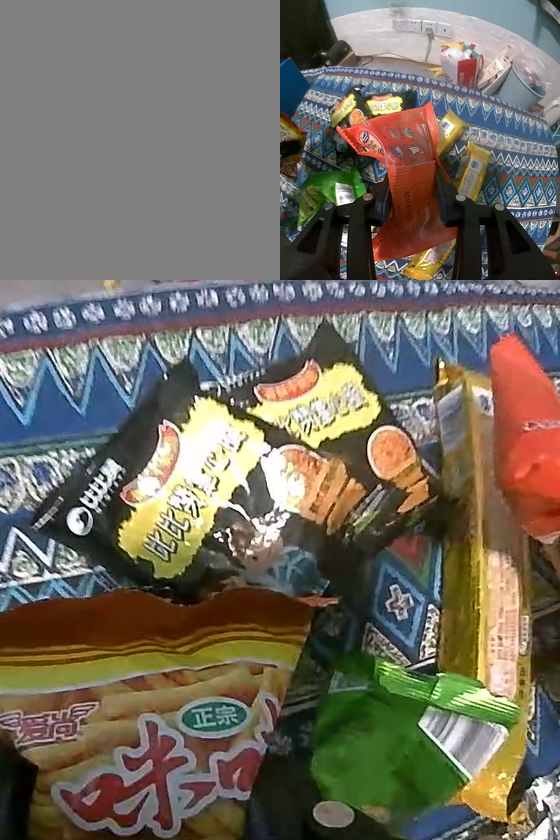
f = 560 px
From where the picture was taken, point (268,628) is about 11.2 centimeters away.
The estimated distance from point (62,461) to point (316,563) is 11.3 centimeters.
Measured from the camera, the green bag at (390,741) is 17.3 centimeters away.
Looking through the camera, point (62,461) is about 21.7 centimeters away.
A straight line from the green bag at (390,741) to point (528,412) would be 11.3 centimeters long.
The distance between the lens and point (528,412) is 16.3 centimeters.
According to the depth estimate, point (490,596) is 22.5 centimeters from the camera.
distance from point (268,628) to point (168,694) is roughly 2.6 centimeters
